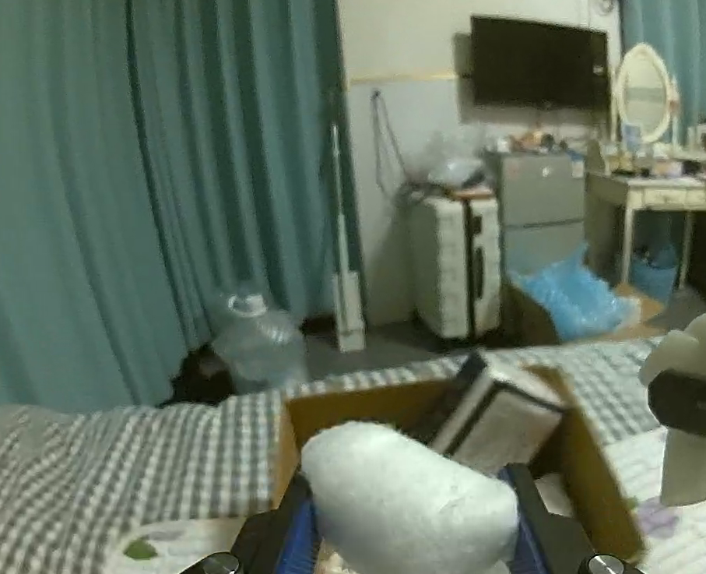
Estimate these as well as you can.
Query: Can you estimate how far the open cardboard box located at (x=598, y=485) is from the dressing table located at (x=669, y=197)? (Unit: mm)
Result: ~2072mm
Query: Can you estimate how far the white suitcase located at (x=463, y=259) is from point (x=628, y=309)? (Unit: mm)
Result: ~659mm
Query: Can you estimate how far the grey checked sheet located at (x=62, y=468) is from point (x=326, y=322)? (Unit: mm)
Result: ~1919mm
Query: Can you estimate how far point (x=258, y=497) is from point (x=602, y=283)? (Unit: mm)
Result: ~1506mm
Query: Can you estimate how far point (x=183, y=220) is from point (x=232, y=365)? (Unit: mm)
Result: ~832mm
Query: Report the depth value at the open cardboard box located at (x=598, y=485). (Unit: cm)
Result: ~26.3cm
